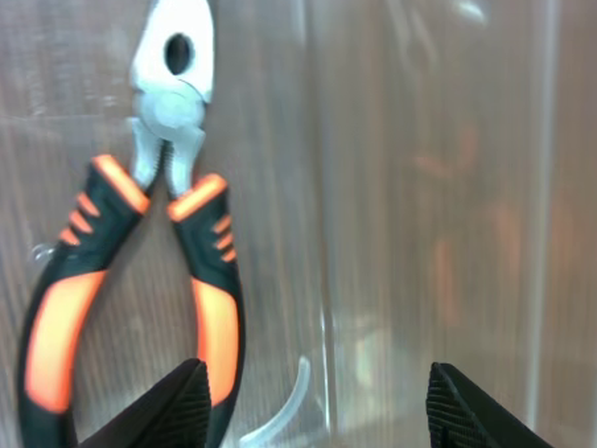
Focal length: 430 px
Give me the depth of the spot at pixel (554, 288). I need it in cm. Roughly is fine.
20
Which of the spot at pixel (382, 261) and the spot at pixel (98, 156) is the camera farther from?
spot at pixel (382, 261)
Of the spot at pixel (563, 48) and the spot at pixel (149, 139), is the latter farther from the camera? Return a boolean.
False
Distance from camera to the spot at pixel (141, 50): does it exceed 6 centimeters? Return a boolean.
True
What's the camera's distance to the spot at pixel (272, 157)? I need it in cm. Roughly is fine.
14
